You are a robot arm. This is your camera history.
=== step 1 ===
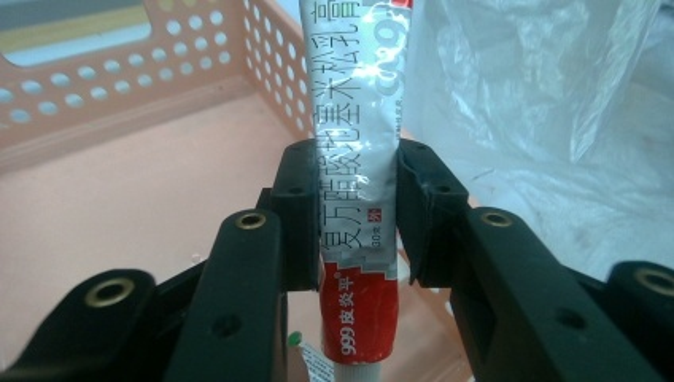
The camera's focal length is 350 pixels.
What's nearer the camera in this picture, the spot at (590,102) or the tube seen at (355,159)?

The tube seen at (355,159)

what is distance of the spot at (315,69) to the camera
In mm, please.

88 millimeters

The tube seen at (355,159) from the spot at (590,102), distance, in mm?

334 millimeters

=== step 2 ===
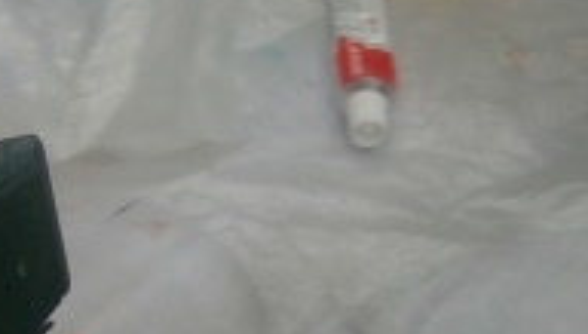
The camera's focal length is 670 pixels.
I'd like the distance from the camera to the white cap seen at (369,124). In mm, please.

235 millimeters

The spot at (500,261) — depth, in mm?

215 millimeters

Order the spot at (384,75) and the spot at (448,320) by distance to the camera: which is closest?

The spot at (448,320)

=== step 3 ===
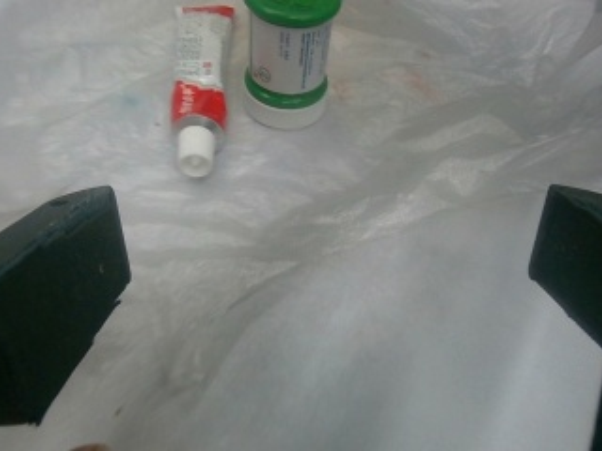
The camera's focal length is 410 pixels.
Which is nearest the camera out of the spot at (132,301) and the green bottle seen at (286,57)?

The spot at (132,301)

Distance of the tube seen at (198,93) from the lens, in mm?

178 millimeters

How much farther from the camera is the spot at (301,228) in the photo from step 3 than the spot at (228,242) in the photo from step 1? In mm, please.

94 millimeters

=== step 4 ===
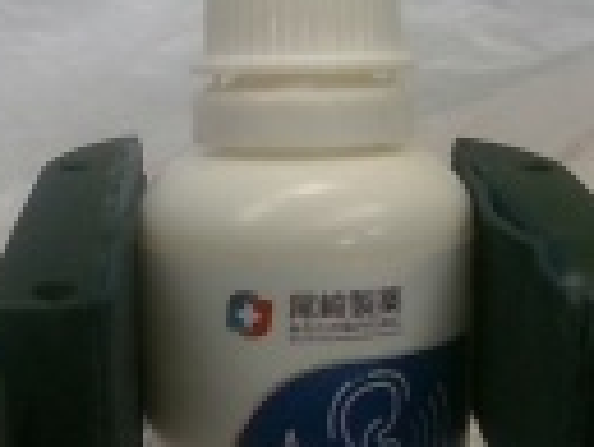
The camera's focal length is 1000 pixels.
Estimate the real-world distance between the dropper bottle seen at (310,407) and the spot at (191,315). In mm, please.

14 millimeters

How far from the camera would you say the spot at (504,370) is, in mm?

91 millimeters

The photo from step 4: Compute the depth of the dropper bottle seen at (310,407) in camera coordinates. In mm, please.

87 millimeters

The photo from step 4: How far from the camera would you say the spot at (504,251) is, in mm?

90 millimeters

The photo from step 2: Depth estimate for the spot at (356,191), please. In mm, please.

230 millimeters

